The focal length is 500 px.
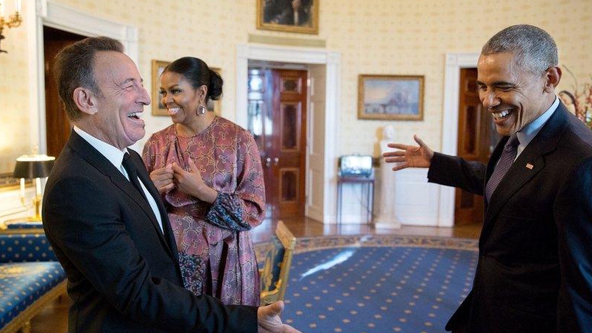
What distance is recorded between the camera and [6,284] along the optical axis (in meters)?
3.49

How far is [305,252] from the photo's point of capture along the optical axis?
21.9 feet

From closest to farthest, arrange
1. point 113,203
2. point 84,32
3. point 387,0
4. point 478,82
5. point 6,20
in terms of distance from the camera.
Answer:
point 113,203 → point 478,82 → point 6,20 → point 84,32 → point 387,0

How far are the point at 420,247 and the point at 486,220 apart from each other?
551 cm

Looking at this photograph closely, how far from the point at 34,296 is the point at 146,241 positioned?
8.77 ft

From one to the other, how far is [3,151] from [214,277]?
3.52 m

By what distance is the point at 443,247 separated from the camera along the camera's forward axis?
701cm

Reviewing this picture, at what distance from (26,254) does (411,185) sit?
6.28 meters

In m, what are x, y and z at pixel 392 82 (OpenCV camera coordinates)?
(1.65, -1.44, 8.63)

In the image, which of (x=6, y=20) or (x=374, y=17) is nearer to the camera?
(x=6, y=20)

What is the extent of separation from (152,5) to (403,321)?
513 cm

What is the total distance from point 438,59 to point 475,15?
0.89 m

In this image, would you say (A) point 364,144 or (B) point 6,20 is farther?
(A) point 364,144

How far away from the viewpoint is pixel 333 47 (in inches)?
336

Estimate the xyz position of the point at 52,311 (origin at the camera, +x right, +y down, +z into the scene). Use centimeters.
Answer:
(-219, 130, 444)

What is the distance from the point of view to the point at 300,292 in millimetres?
4975

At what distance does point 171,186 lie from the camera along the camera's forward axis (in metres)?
2.22

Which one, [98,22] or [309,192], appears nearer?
[98,22]

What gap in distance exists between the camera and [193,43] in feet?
23.9

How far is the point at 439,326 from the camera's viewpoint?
13.6ft

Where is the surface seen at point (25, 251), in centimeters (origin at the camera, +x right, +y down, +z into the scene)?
(-227, 71, 415)

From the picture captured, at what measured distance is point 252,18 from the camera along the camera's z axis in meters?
8.01

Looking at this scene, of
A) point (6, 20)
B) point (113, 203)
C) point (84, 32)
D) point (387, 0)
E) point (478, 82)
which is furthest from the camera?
point (387, 0)
